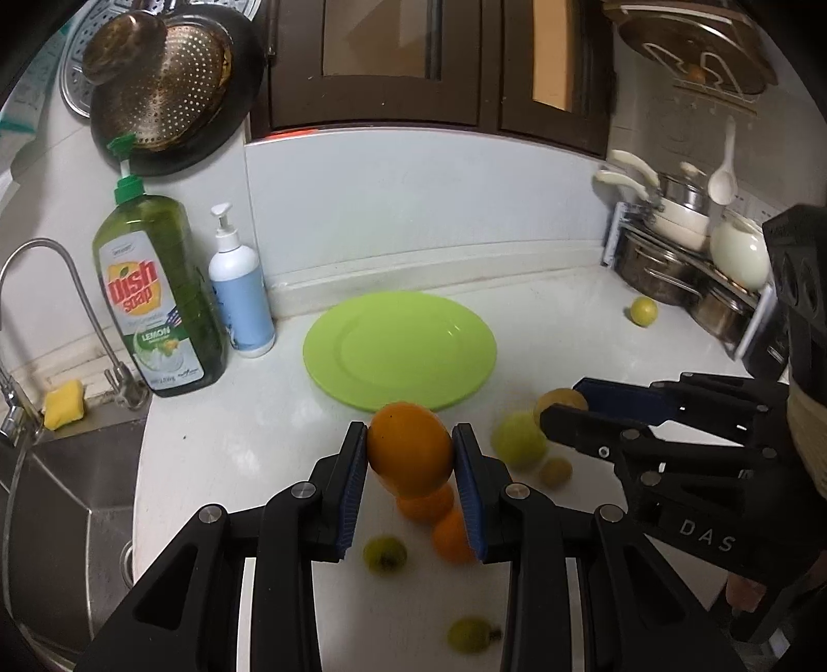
Q1. will need to grip the round orange seen at [409, 444], how wide is it
I need it in mm. Roughly is fine.
A1. 29

Q2. Camera-to-small yellow fruit seen at [644, 309] range? I need it in mm. Roughly is fine.
A2. 425

Q3. What's the depth to the green bottle seen at [159, 297]? I need it in mm. Roughly is fine.
A3. 235

Q4. Which lies at a shorter distance from the camera: the smooth orange seen at [449, 537] or the round lime-green plate seen at [374, 351]?
A4. smooth orange

